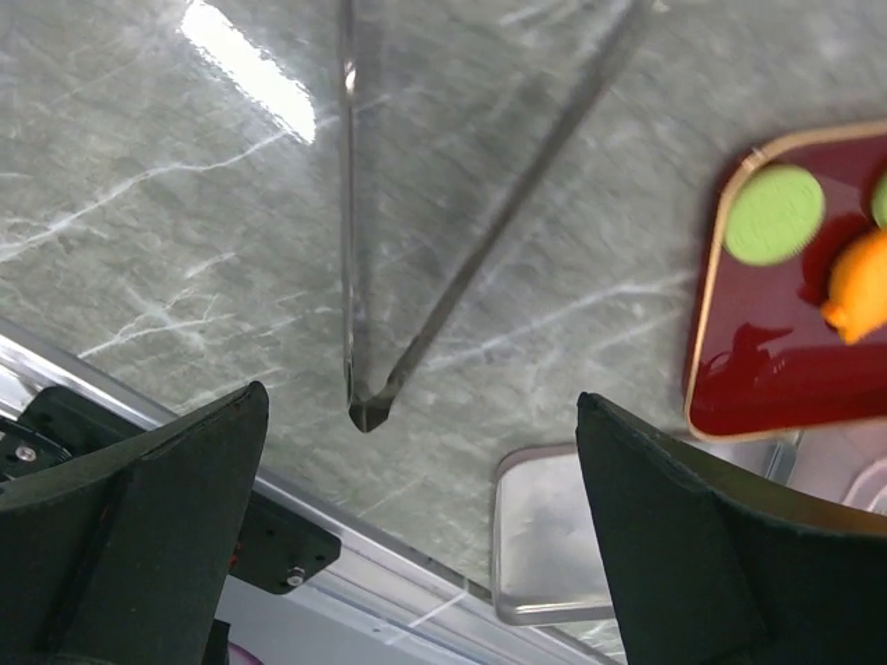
If the round green sandwich cookie seen at 774,215 must end up exactly halfway across the photo, which way does it travel, right or left? Answer: Left.
In the camera image, with column numbers increasing leftward, does the round green sandwich cookie seen at 774,215 have a larger or smaller column number than the gripper? Answer: Smaller.
The small red tray seen at 771,370 never gets reached by a sideways scan starting at the image centre if the scan goes which way, left or right? Answer: Left.
